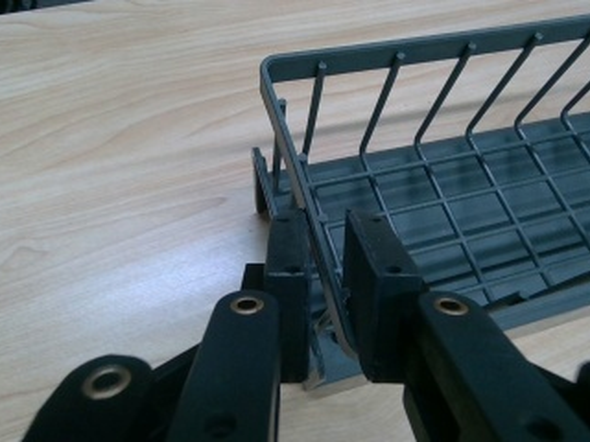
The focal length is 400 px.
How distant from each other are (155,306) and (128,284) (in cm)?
1.8

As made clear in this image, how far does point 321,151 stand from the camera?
23.6cm

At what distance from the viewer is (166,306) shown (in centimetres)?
18.9

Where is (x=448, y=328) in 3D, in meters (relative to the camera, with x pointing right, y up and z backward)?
(0.026, -0.018, -0.068)

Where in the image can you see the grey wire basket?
[485, 185]

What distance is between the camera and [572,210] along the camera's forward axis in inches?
8.39

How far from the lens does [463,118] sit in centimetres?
25.8

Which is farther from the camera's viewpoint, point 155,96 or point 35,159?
point 155,96

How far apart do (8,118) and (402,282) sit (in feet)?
0.817

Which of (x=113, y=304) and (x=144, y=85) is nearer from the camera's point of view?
(x=113, y=304)

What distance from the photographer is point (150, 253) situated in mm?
200

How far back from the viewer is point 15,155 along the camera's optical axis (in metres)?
0.216

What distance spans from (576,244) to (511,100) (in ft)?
0.360

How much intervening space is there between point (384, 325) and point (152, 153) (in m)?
0.185

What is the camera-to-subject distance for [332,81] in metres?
0.261

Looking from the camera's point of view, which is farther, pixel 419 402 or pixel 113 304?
pixel 113 304

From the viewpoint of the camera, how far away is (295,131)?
0.242 m

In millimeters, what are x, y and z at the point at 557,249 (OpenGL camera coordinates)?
(135, -15, -208)
